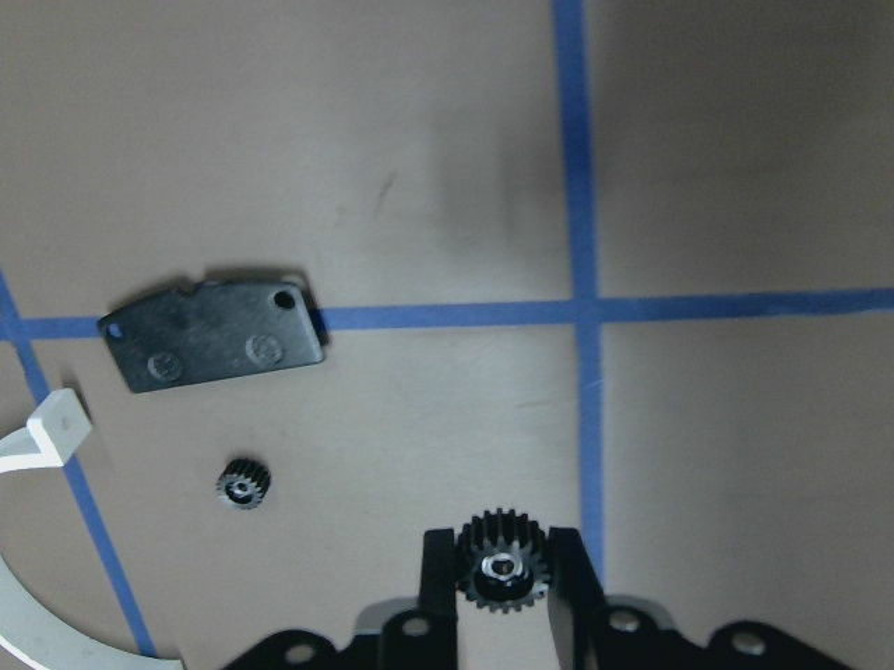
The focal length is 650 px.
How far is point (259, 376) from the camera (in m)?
0.27
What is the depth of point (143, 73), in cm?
22.7
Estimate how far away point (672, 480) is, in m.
0.27
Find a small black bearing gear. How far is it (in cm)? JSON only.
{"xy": [243, 485], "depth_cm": 29.4}
